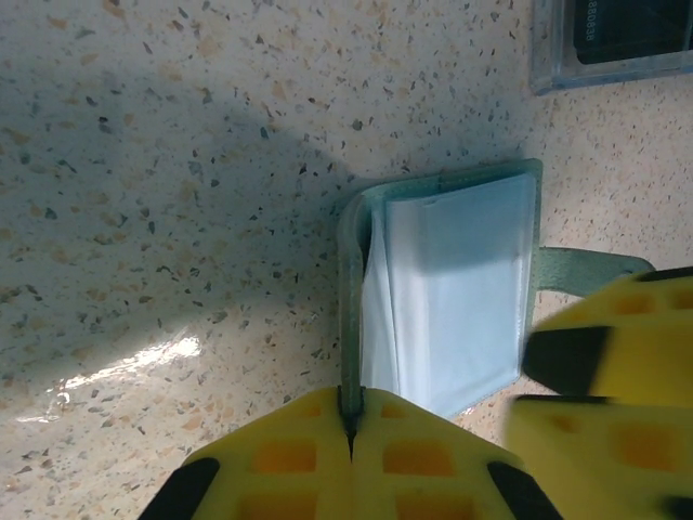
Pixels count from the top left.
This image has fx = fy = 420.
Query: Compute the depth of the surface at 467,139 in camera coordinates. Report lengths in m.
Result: 0.157 m.
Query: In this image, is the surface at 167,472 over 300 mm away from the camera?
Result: No.
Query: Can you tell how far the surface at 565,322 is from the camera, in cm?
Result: 11.5 cm.
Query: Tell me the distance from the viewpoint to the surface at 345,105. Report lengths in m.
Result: 0.126 m.
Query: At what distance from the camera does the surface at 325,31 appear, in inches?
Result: 4.6 in.
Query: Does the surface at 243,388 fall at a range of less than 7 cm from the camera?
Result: No.
